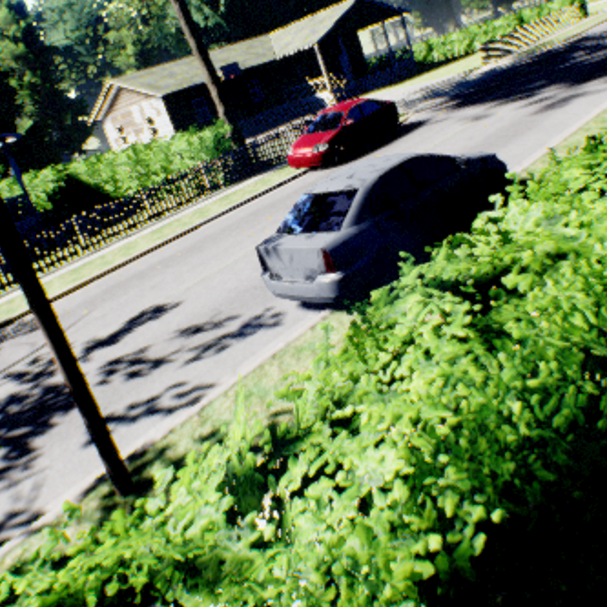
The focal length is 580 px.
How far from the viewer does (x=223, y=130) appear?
21348mm

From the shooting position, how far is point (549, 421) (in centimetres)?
266

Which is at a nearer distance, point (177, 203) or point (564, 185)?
point (564, 185)

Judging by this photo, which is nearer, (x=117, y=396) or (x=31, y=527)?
(x=31, y=527)

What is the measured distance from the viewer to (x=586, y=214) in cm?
398

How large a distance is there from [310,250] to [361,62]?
44.9 m

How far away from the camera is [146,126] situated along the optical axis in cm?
3942

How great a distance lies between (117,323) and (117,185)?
1806 centimetres

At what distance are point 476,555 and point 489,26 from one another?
49191 millimetres

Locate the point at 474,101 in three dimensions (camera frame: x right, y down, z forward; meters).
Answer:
(6.61, -7.85, 21.60)

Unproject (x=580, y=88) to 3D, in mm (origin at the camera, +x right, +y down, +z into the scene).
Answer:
(8653, -6747, 17456)

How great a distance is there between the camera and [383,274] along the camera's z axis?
826cm

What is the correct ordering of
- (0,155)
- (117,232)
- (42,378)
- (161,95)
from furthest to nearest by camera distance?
(0,155) > (161,95) > (117,232) > (42,378)

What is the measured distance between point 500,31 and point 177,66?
82.8 ft

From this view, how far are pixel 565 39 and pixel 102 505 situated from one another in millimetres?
33797

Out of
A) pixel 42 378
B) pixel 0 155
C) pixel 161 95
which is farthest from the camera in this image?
pixel 0 155

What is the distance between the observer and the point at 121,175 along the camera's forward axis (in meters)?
26.6

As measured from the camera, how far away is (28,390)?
31.8ft

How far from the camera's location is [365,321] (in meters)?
3.27

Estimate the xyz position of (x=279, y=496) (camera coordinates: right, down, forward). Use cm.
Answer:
(-11, 84, 283)

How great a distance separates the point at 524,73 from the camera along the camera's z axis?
24.1 meters

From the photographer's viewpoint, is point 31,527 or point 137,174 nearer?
point 31,527

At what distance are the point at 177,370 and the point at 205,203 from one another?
12132 mm
